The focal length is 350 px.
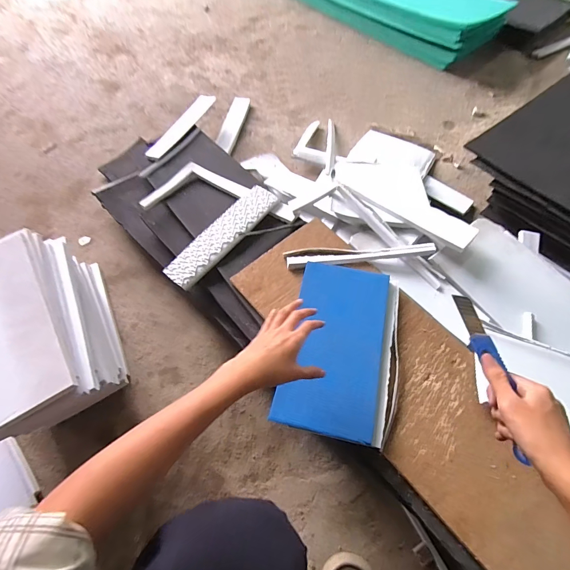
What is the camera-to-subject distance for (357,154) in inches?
34.56

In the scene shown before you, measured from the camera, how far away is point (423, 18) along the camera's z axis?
3.640ft

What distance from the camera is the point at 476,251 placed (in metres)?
0.69

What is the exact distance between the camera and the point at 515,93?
1066 mm

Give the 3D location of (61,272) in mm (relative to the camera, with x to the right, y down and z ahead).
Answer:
(-377, -21, 582)

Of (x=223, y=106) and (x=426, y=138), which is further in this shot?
(x=223, y=106)

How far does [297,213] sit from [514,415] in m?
0.54

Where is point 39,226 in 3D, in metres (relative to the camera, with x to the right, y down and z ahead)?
(-0.623, -0.149, 0.875)

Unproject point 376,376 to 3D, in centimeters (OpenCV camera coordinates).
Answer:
(14.2, 14.3, 53.7)

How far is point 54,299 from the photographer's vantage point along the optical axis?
512mm

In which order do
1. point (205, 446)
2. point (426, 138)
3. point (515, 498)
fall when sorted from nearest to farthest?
point (515, 498), point (205, 446), point (426, 138)

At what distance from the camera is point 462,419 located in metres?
0.53

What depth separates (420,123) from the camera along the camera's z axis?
3.363ft

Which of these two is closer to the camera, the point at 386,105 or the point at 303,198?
the point at 303,198

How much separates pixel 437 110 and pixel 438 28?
26.9 centimetres

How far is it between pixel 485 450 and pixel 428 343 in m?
0.17

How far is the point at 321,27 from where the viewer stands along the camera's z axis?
1297 mm

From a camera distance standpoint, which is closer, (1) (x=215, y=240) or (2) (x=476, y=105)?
(1) (x=215, y=240)

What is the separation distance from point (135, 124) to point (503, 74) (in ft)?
3.89

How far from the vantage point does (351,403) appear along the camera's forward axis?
514mm

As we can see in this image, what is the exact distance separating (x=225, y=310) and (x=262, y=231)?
7.32 inches

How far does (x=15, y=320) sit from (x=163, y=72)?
1.06 metres

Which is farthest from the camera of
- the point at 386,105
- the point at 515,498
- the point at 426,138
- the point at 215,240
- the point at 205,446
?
the point at 386,105
